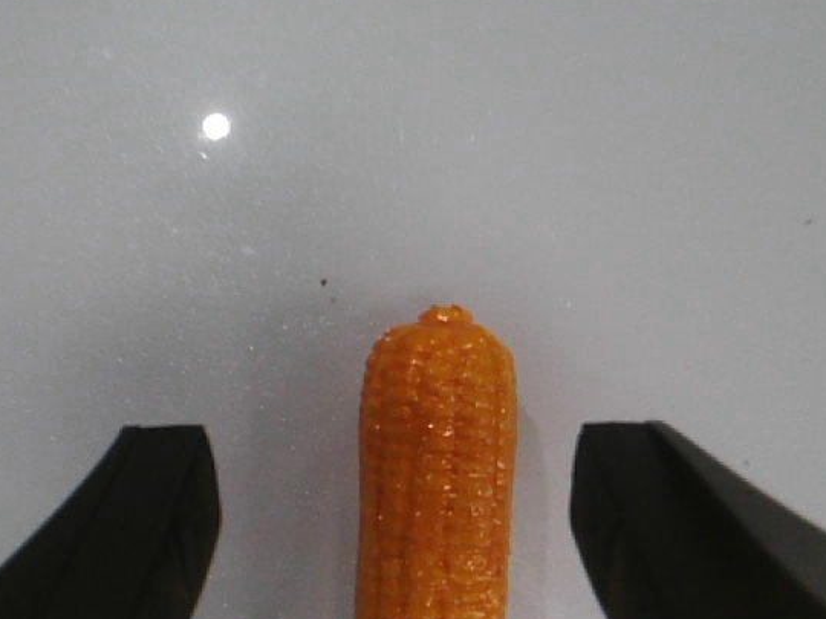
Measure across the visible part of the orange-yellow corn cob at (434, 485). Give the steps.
Physical size ~ 3.9 cm
Opposite edges: (361, 484), (511, 488)
Size in pixels = sqrt((511 - 361)**2 + (488 - 484)**2) = 150 px
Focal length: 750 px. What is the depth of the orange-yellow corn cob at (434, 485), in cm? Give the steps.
Distance = focal length * physical size / size in pixels = 750 * 3.9 / 150 = 19.5 cm
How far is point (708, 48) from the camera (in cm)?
27.7
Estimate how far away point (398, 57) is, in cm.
27.9
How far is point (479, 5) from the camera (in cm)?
28.5
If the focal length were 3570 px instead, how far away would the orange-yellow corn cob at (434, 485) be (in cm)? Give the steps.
Distance = focal length * physical size / size in pixels = 3570 * 3.9 / 150 = 92.8 cm
